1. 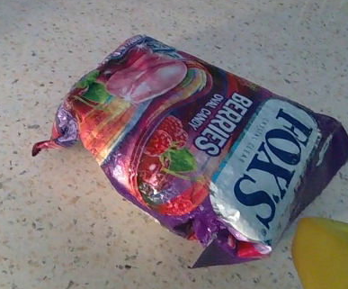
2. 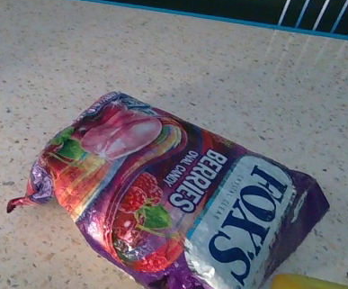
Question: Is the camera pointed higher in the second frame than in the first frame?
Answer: yes

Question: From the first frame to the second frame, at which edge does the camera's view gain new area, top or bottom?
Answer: top

